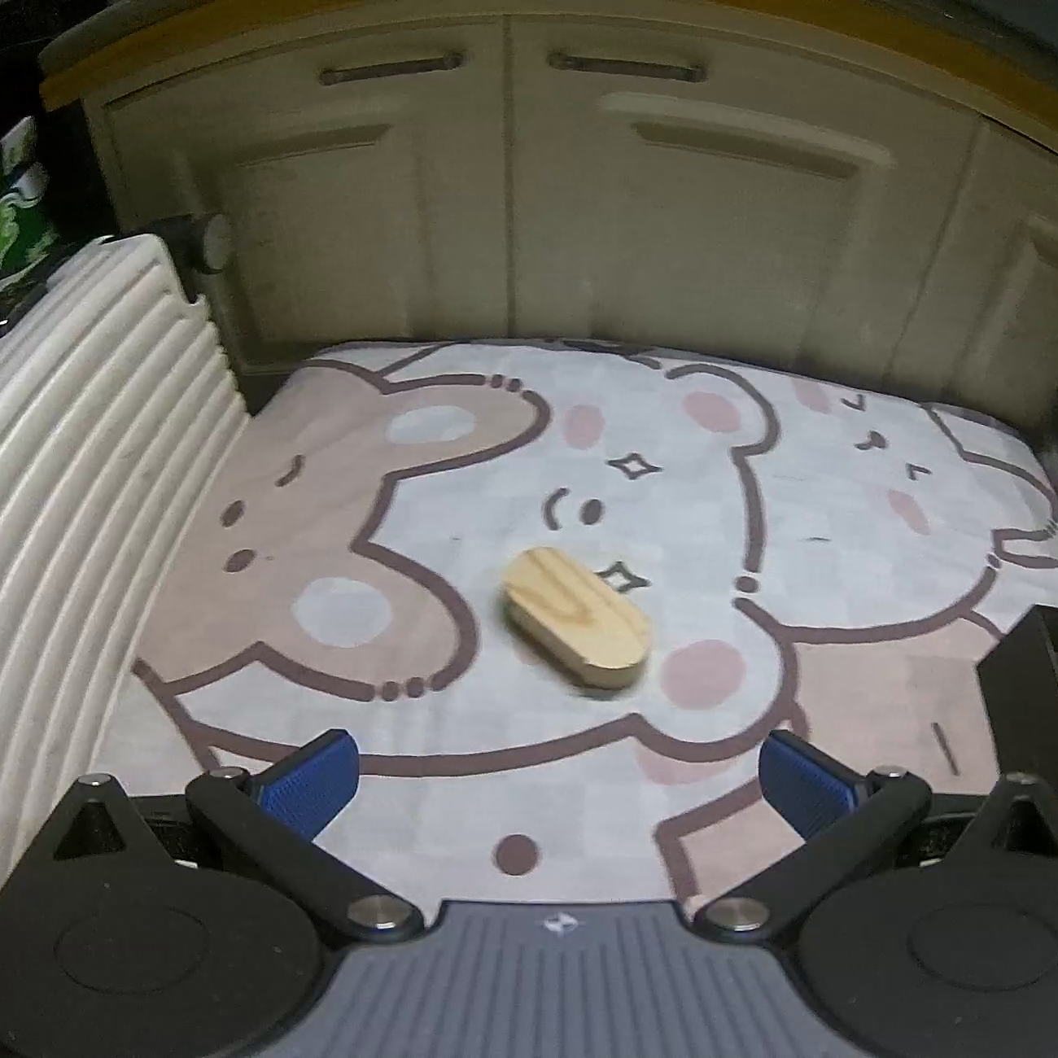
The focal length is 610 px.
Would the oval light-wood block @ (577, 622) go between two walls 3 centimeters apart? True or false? false
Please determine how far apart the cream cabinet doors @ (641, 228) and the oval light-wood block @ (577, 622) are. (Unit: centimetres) 31.6 centimeters
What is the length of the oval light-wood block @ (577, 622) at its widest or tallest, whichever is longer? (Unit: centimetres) 9.5 centimeters
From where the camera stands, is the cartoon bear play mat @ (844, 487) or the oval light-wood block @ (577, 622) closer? the oval light-wood block
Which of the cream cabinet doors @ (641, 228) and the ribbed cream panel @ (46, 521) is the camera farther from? the cream cabinet doors
